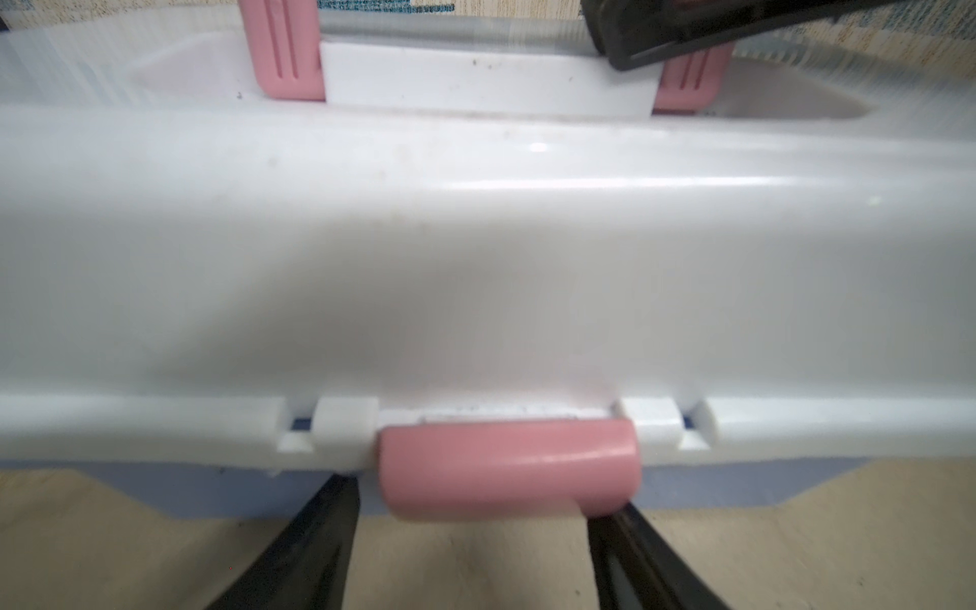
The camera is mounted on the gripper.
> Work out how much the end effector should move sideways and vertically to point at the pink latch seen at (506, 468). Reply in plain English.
Aligning the claw with the pink latch seen at (506, 468) in the gripper's frame takes 0.7 cm to the right and 3.3 cm up.
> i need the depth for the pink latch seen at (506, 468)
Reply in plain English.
From the viewpoint of this photo, the pink latch seen at (506, 468) is 6.2 cm away.
